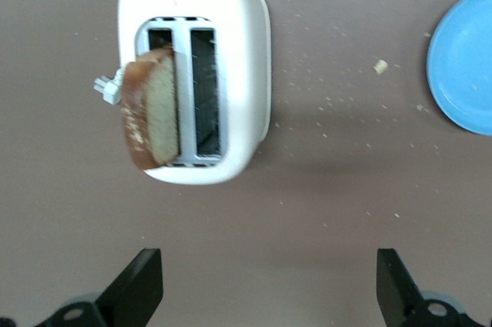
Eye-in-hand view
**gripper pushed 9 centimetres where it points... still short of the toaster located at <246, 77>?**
Yes.

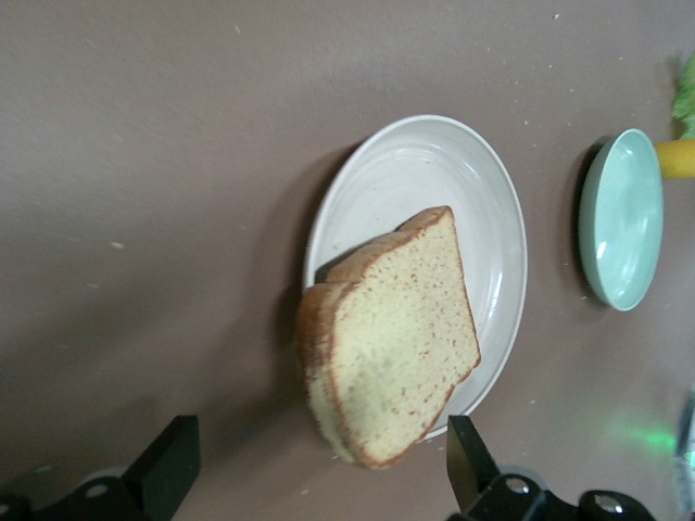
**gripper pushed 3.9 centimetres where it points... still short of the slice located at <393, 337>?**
Yes.

